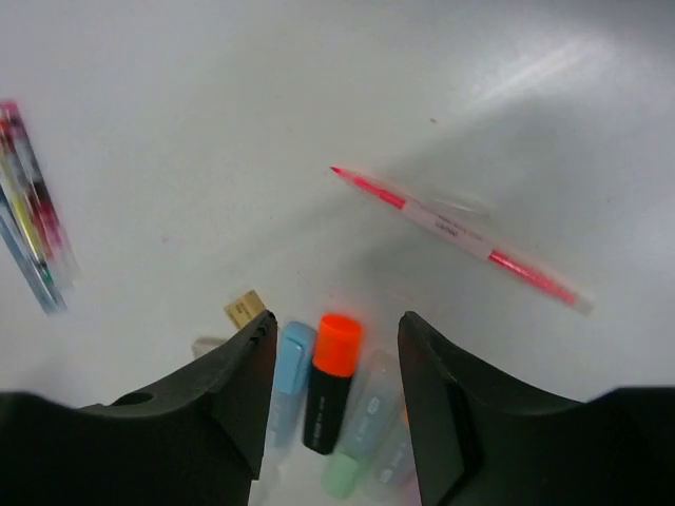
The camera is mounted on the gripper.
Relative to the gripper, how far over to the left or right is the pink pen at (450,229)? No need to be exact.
right 6cm

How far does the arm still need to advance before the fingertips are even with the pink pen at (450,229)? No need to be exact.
6cm

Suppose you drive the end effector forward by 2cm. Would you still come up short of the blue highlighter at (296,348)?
yes

